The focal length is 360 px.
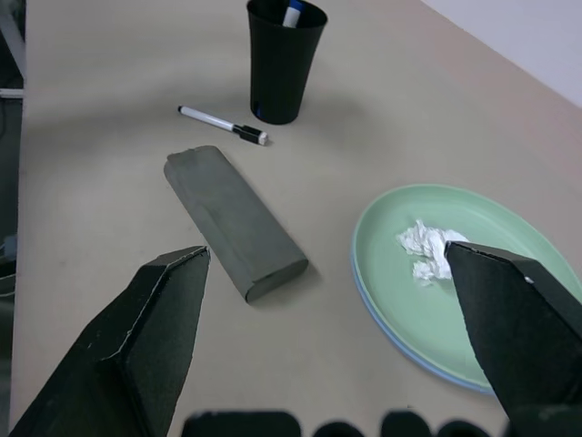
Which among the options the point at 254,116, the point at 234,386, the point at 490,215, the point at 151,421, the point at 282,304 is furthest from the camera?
the point at 254,116

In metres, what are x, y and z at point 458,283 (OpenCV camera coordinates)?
(0.047, 0.017, 0.097)

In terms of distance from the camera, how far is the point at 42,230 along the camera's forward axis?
289mm

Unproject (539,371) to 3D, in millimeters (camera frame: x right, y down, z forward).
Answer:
(48, 29, 68)

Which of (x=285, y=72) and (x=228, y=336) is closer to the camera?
(x=228, y=336)

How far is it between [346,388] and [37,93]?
439mm

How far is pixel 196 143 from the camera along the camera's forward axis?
38.1 centimetres

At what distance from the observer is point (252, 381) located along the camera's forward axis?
0.237 meters

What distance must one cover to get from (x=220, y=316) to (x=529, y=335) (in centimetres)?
22.0

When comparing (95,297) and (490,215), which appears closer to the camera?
(95,297)

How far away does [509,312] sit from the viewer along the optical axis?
0.076 meters

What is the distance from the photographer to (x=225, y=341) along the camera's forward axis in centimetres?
25.1

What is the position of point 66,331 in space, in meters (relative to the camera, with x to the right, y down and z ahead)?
(-0.149, 0.076, 0.242)

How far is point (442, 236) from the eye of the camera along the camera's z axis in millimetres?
302

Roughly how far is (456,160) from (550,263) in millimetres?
160

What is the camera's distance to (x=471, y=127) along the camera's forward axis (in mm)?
483

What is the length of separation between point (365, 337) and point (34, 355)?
22.5 cm

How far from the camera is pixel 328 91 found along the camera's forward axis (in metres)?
0.486

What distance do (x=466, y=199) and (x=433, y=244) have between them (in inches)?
3.32

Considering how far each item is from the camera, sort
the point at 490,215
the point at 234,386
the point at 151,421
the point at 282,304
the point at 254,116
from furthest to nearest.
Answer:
the point at 254,116, the point at 490,215, the point at 282,304, the point at 234,386, the point at 151,421

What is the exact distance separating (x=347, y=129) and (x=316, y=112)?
4.7 centimetres

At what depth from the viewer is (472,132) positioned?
475 millimetres

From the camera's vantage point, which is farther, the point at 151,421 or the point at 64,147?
the point at 64,147
